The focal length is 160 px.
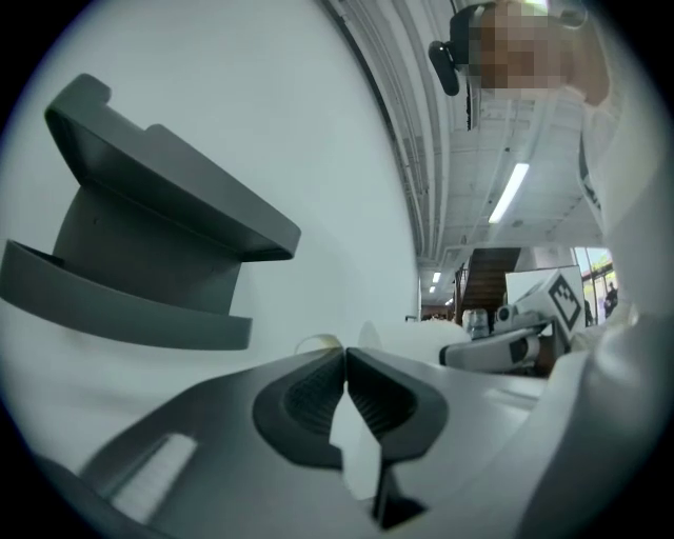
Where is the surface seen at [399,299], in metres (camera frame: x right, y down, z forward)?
(0.431, 0.215, 1.081)

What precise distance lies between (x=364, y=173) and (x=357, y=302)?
1.468 feet

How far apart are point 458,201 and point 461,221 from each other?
0.497 m

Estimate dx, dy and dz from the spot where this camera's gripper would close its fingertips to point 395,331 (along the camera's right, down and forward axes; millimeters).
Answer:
(45, 5, 29)

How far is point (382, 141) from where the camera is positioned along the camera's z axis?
85.1 cm

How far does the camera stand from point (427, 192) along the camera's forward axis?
5.318 ft

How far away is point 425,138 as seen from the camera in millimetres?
1022

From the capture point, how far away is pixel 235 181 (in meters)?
0.067

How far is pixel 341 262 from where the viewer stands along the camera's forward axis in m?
0.355

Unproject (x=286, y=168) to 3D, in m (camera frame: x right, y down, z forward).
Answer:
(-0.080, -0.154, 0.213)

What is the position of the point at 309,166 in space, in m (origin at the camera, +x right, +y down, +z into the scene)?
(-0.055, -0.188, 0.258)

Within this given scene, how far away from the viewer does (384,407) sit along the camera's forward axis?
0.066 meters

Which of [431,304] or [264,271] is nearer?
[264,271]

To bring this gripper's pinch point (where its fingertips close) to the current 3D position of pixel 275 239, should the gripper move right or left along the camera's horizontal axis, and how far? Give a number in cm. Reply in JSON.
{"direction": "left", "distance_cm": 4.7}

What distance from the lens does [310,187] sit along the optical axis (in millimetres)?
262

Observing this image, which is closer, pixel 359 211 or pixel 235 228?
pixel 235 228

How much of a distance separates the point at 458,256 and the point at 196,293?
4.076m

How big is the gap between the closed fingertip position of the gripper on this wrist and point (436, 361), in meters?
0.085

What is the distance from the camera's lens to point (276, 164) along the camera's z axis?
19.6cm

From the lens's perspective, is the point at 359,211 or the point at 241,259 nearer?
the point at 241,259

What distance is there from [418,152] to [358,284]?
1541 mm

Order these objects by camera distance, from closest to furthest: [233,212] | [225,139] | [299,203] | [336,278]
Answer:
[233,212] → [225,139] → [299,203] → [336,278]

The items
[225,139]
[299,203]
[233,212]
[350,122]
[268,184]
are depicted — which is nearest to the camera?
[233,212]

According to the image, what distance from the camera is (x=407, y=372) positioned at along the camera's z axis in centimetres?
6.6

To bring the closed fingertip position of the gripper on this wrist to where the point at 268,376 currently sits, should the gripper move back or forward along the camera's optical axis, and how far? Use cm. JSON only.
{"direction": "back", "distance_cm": 5.1}

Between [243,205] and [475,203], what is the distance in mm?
2788

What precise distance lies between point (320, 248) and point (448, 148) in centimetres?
162.4
